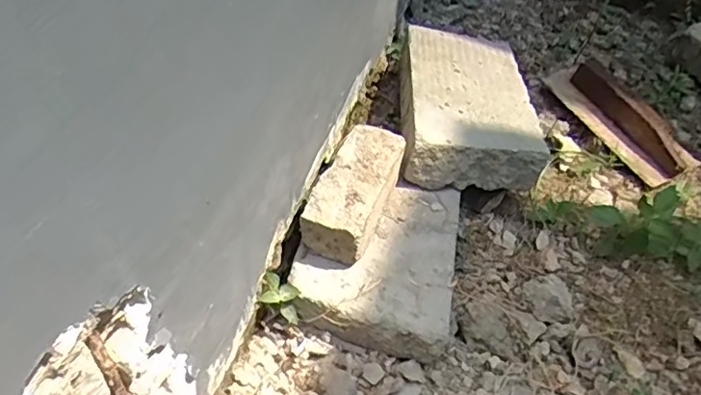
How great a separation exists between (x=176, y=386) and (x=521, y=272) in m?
0.512

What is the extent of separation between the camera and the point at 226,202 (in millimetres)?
485

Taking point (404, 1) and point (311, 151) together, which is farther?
point (404, 1)

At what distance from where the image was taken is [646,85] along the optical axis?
115.1 centimetres

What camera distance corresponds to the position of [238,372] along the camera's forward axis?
26.46 inches

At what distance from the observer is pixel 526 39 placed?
1.251 metres

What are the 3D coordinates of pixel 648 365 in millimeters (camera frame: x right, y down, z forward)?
(380, 214, 725)

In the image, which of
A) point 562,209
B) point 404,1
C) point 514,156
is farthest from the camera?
point 404,1

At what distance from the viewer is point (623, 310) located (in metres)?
0.787

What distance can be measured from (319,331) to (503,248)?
31.5 cm

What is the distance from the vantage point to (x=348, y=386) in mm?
660

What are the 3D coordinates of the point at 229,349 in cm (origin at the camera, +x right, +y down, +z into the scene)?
(-12.5, 15.7, 58.7)

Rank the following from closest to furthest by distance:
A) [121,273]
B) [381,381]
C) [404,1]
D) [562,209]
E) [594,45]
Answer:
[121,273]
[381,381]
[562,209]
[404,1]
[594,45]

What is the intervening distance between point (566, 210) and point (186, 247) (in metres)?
0.662

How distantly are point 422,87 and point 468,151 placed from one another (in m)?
0.157

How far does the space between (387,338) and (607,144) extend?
61.0 cm

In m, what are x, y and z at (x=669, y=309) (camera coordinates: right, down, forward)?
(0.446, 0.157, 0.795)

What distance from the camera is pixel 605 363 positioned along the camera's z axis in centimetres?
71.7

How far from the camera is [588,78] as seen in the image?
41.09 inches

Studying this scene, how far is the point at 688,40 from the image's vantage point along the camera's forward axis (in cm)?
117.2

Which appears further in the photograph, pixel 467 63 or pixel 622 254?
pixel 467 63

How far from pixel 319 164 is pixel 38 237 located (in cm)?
51.0

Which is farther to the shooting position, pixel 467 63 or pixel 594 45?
pixel 594 45
